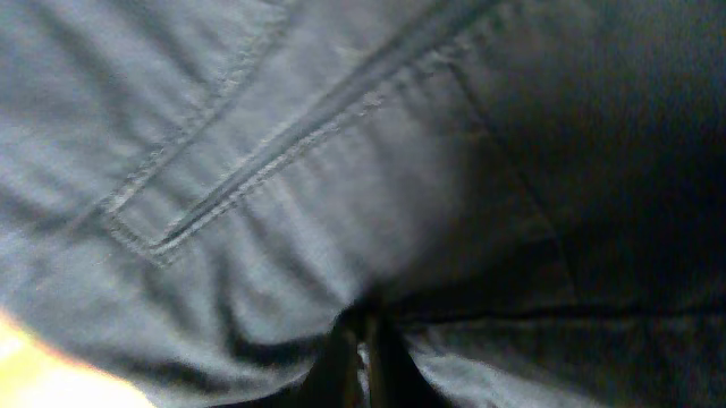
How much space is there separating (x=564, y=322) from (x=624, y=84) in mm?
55

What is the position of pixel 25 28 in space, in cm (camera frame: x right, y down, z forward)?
(-11.2, -5.8, 12.2)

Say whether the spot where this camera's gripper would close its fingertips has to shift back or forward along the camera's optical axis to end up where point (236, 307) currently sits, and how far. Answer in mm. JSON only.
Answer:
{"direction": "forward", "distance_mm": 32}

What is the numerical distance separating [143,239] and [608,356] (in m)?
0.148

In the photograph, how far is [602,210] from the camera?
8.0 cm

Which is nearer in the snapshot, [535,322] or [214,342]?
[535,322]

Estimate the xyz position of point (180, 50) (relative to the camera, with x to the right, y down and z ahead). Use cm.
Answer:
(-5.1, -4.3, 10.4)

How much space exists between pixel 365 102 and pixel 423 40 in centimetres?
1.9

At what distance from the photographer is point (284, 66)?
93 millimetres

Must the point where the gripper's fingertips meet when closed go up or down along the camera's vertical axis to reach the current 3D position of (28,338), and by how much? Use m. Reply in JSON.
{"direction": "down", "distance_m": 0.037}

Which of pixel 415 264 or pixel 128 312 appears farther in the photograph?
pixel 128 312

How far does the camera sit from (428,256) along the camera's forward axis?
9.7 centimetres

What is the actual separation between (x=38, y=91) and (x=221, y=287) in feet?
0.316

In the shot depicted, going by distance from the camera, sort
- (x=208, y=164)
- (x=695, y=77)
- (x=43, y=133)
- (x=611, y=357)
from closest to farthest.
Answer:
1. (x=695, y=77)
2. (x=611, y=357)
3. (x=208, y=164)
4. (x=43, y=133)

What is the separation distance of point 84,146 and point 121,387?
0.119 metres

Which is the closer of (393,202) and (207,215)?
(393,202)

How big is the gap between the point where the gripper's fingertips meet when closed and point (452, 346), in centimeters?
2.6

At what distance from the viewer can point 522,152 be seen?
0.267ft

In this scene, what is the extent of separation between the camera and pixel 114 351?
16.7 centimetres

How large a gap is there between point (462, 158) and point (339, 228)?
0.038m

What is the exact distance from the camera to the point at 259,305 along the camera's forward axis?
0.122m

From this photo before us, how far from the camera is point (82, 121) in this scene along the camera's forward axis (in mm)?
127

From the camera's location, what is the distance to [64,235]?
0.149 m

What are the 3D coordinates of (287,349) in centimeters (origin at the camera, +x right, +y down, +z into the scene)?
(-2.4, 5.0, 12.4)

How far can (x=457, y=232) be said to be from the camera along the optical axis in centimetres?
9.2

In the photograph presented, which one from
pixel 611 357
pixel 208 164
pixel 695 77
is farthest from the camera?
pixel 208 164

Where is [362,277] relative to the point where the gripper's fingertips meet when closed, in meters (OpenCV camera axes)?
(0.001, -0.014, 0.010)
